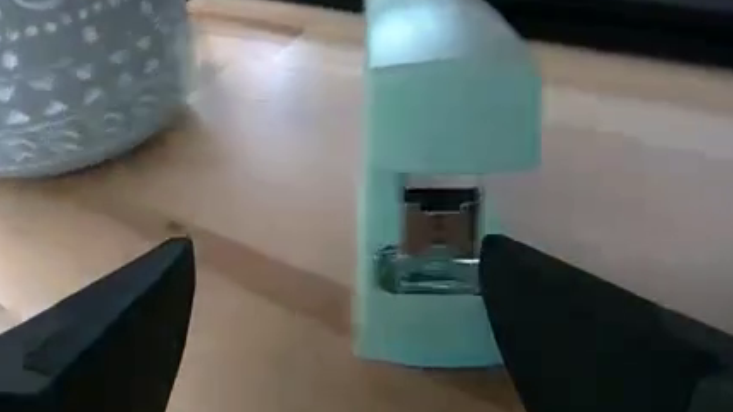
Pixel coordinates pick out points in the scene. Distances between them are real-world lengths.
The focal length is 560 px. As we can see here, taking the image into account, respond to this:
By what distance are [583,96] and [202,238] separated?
0.134 m

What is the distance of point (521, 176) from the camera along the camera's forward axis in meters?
0.164

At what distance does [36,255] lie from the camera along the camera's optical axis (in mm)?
142

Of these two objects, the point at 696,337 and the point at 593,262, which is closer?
the point at 696,337

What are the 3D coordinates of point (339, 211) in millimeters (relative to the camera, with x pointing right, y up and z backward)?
(-8, -1, -154)

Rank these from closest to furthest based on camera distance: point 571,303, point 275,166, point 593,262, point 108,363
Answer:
point 108,363 < point 571,303 < point 593,262 < point 275,166

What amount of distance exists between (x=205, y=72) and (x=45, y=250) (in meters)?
0.101

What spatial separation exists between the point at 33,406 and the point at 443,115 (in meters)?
0.076

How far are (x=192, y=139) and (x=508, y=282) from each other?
0.121 metres

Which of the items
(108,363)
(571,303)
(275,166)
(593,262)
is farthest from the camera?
(275,166)

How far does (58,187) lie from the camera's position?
0.164 m

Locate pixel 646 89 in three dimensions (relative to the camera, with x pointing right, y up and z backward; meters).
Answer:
(0.093, 0.039, -0.196)

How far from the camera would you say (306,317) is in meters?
0.128

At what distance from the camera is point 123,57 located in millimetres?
148

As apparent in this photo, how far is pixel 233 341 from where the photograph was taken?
12.3 centimetres

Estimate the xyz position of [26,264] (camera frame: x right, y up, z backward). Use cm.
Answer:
(-9.1, -1.6, -14.0)

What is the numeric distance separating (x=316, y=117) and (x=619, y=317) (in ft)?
0.428

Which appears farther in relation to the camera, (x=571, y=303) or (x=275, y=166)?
(x=275, y=166)

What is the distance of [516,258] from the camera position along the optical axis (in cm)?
9.9

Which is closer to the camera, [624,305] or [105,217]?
[624,305]

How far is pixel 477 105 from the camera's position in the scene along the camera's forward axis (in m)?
0.100

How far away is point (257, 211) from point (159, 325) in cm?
7.6

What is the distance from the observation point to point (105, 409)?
64 mm
